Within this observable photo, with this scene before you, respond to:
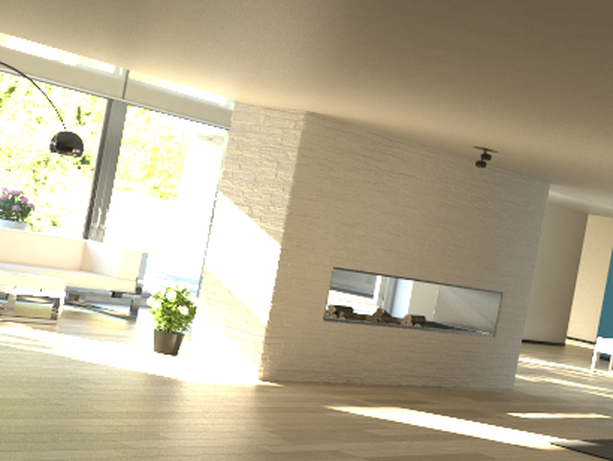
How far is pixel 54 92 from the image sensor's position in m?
12.9

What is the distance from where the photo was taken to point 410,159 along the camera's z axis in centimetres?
1055

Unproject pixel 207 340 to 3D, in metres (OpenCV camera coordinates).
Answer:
(-0.73, 0.81, 9.81)

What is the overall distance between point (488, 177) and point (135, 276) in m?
3.39

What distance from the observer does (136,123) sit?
13.8 meters

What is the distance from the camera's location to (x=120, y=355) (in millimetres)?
9491

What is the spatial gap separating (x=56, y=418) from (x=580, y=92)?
294 centimetres

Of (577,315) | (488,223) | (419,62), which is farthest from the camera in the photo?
(577,315)

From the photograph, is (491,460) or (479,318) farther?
(479,318)

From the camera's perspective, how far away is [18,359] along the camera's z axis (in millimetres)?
8301

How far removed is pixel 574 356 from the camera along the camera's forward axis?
1930cm

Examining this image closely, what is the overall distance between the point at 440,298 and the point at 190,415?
17.8 feet

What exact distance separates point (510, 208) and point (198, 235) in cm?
419

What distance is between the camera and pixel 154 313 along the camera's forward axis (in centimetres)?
1002

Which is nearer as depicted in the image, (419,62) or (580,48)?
(580,48)

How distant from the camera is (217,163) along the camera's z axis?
48.6 feet

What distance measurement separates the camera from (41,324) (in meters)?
10.6

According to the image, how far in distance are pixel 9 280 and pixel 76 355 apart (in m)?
1.58

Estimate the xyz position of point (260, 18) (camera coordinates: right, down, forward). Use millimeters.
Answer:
(-191, -887, 5559)

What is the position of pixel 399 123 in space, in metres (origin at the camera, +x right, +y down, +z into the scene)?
(0.64, -0.74, 9.11)

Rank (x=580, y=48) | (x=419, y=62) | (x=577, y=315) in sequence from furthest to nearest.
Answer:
(x=577, y=315) → (x=419, y=62) → (x=580, y=48)

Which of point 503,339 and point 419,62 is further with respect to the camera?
point 503,339

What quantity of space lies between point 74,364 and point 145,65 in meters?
1.97
